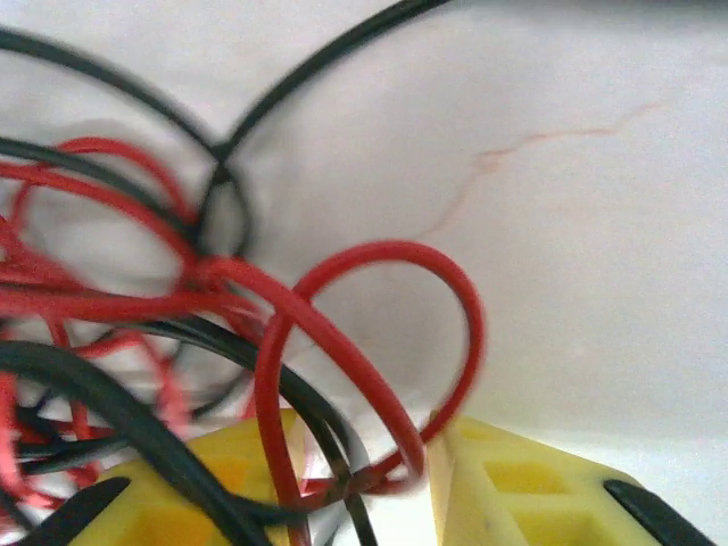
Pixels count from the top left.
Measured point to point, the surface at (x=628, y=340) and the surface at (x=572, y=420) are 2 cm apart.
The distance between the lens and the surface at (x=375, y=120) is 8 cm.
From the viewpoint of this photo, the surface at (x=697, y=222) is 8 cm away.
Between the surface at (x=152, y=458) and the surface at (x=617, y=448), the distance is 9 cm.
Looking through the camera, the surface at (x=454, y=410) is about 9 cm away.
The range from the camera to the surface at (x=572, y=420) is 9 cm.
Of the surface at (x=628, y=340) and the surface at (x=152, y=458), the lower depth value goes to the surface at (x=152, y=458).
